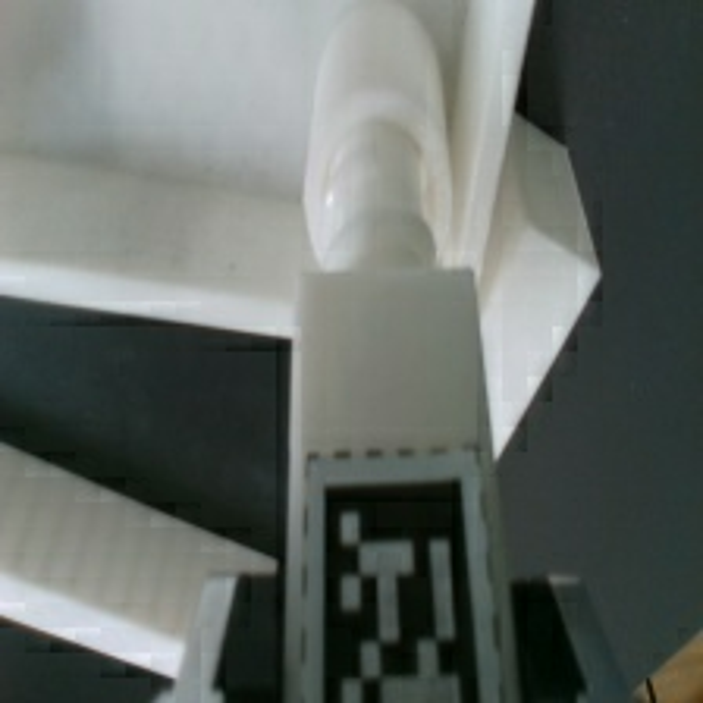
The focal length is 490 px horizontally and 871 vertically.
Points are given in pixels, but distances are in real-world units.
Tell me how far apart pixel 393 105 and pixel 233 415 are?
0.112m

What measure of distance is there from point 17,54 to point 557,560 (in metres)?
0.214

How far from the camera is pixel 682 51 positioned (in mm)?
124

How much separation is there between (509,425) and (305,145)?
70 mm

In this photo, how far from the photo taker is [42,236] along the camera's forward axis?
0.413 feet

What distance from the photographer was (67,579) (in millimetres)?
186

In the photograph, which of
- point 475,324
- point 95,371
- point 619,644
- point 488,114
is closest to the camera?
point 475,324

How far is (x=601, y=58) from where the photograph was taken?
12.5 centimetres

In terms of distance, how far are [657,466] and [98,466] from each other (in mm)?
216

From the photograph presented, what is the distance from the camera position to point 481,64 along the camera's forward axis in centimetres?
10.3

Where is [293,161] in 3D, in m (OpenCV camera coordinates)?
(-0.017, -0.028, 0.135)

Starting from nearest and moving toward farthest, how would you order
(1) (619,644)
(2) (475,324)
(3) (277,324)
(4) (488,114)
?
(2) (475,324)
(4) (488,114)
(3) (277,324)
(1) (619,644)

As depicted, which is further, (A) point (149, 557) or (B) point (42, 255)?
(A) point (149, 557)

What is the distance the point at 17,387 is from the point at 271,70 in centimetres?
12.6

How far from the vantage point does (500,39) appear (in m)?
0.094

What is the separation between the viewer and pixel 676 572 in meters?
0.215

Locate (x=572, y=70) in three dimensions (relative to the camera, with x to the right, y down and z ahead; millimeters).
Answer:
(55, -39, 127)

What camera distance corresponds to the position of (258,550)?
219 millimetres

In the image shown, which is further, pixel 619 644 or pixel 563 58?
pixel 619 644

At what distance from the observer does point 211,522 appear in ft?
0.693

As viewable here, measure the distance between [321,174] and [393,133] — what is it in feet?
0.050

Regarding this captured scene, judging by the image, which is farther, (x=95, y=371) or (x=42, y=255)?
(x=95, y=371)

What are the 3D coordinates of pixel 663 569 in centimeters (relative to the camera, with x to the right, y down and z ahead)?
(13.2, 5.4, 21.4)
